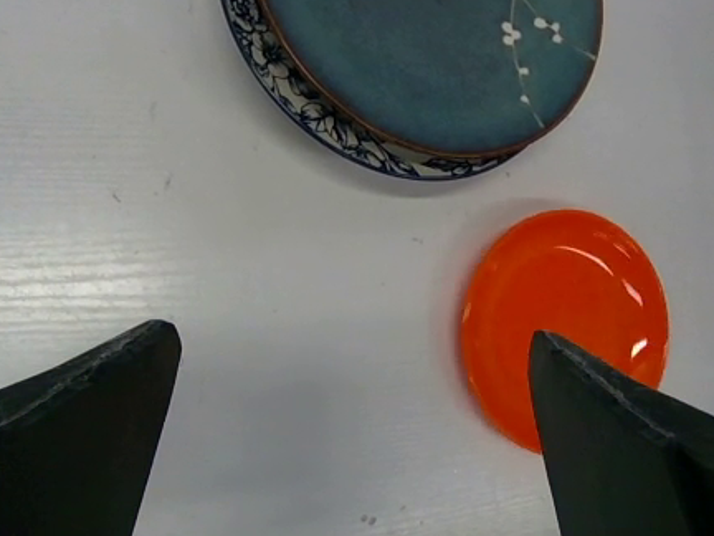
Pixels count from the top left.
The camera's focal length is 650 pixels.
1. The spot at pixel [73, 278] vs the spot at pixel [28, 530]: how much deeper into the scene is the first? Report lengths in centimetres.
22.6 centimetres.
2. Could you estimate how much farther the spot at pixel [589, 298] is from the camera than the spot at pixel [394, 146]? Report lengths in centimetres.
6.7 centimetres.
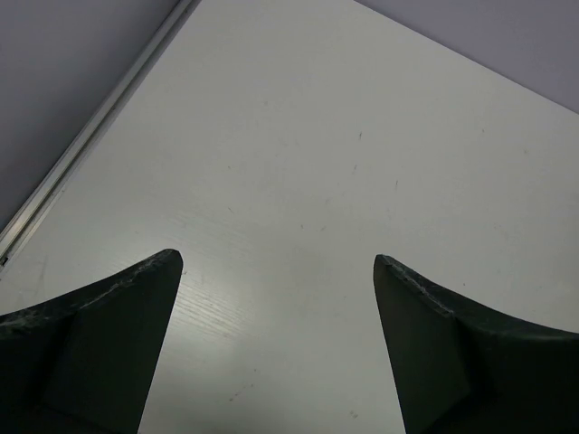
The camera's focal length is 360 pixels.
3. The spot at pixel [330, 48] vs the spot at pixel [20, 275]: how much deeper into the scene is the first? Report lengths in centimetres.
20.4 centimetres.
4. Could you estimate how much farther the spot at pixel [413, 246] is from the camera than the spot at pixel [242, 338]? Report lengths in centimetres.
8.8 centimetres.
